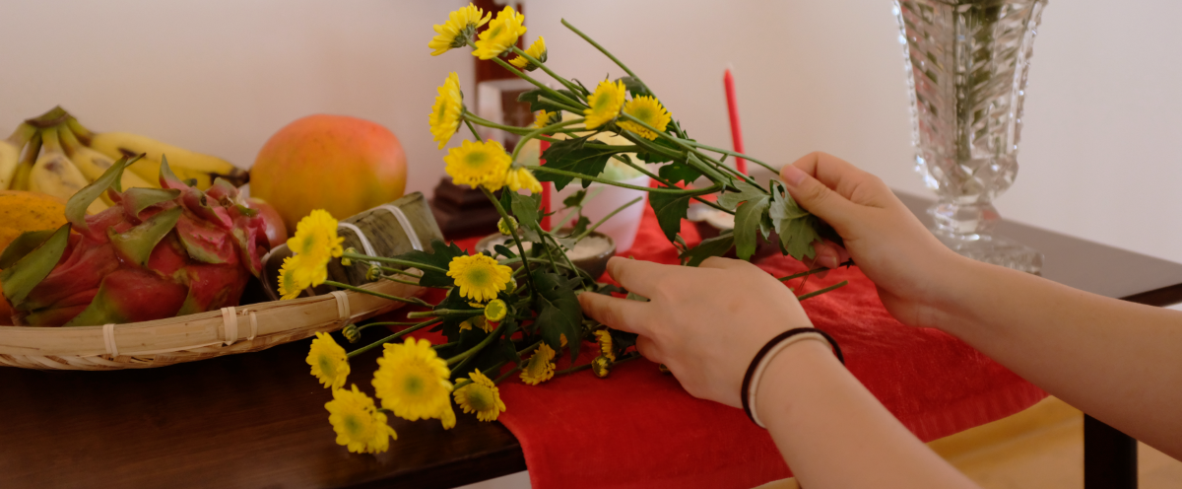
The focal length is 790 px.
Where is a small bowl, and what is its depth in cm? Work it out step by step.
Position in the image: (581, 262)
Endpoints: (477, 243), (615, 254)
Apparent size = sqrt((615 - 477)^2 + (254 - 243)^2) = 138 px
Actual size ≈ 9.5 cm
Depth = focal length * actual size / apparent size = 790 * 9.5 / 138 = 54.4 cm
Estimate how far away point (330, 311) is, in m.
0.45
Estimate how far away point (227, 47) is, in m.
0.74
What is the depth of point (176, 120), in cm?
73.6
